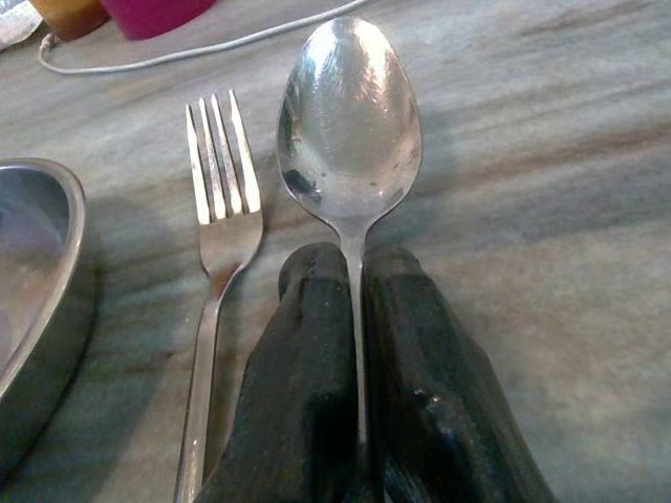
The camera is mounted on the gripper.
### Give the depth of the spoon at (x=349, y=126) relative to the camera. Tell me briefly.
About 12.5 centimetres.

### How far away does pixel (x=411, y=168) sit from the point where this was shot? Tell me briefly.
Estimated at 12.3 centimetres.

### How far into the scene is pixel (x=574, y=198), counting from the camera? Tell me briefly.
Somewhere near 10.2 centimetres.

